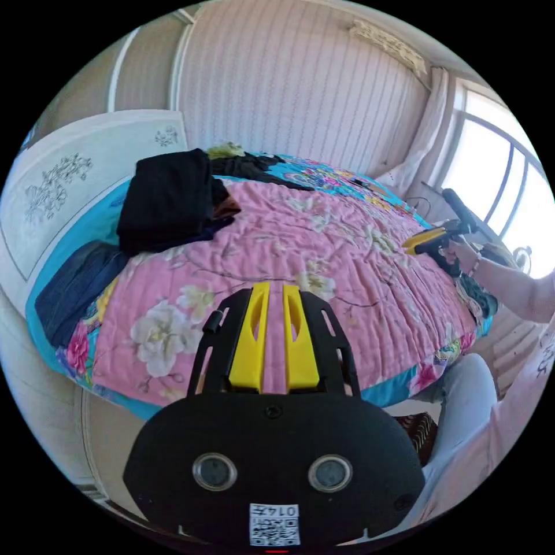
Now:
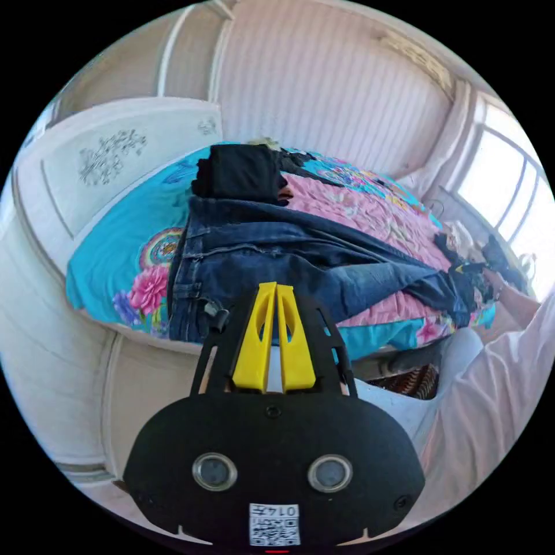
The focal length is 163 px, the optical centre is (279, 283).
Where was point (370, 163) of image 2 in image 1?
[346, 162]
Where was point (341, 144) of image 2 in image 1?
[314, 144]
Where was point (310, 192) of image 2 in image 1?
[268, 201]
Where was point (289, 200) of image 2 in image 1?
[235, 216]
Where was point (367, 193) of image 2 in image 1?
[343, 195]
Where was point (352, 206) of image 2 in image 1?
[322, 213]
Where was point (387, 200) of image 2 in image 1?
[366, 202]
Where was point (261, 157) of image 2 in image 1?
[190, 166]
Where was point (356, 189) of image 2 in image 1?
[329, 191]
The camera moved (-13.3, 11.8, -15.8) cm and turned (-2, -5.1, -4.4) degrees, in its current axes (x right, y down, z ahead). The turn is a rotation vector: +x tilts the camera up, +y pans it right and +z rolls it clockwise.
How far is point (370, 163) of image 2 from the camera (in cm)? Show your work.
Match in image 1: (346, 162)
Lens distortion: too large to triangulate
Estimated depth ≈ 193.7 cm
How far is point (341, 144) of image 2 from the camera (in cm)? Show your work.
Match in image 1: (314, 144)
Lens distortion: too large to triangulate
Estimated depth ≈ 177.7 cm
